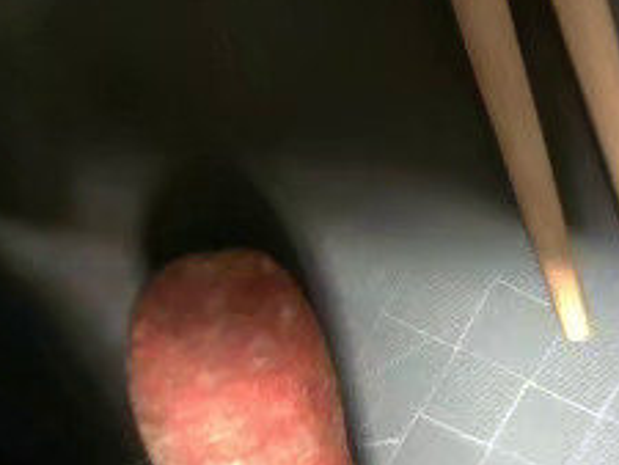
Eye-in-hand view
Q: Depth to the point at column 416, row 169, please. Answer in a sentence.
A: The estimated depth of the point at column 416, row 169 from the camera is 13 centimetres.
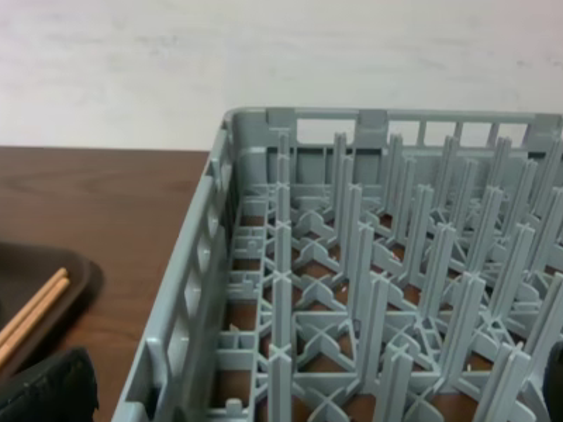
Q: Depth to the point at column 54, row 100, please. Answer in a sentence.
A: The estimated depth of the point at column 54, row 100 from the camera is 59 centimetres.
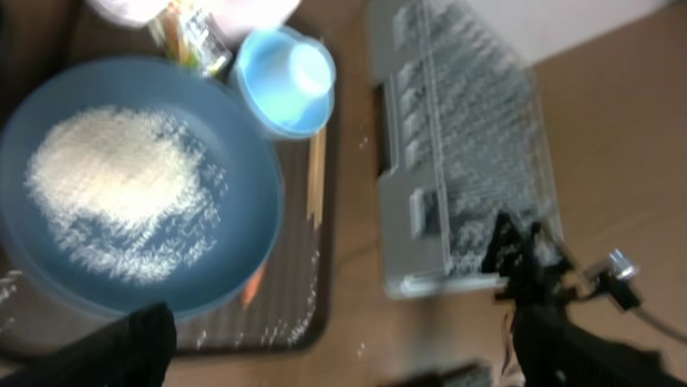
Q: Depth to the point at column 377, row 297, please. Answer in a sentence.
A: The estimated depth of the point at column 377, row 297 from the camera is 48 centimetres.
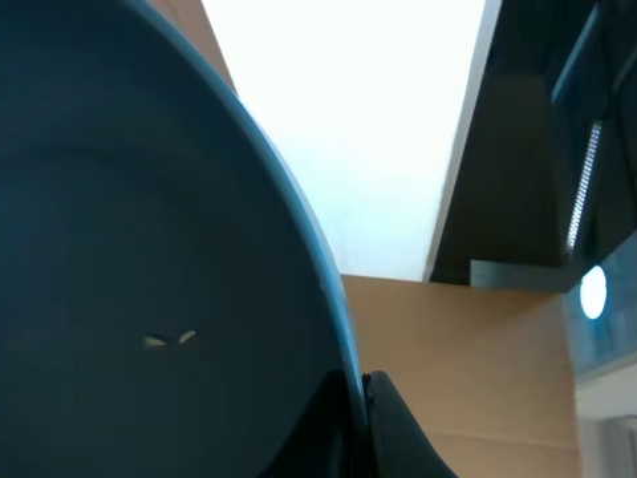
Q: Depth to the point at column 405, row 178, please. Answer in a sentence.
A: The estimated depth of the point at column 405, row 178 from the camera is 84 centimetres.
